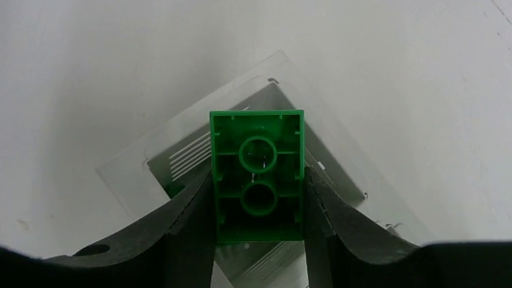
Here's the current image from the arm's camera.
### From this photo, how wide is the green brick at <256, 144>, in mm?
32 mm

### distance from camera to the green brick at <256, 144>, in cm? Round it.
14 cm

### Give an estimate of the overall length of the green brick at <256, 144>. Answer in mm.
47 mm

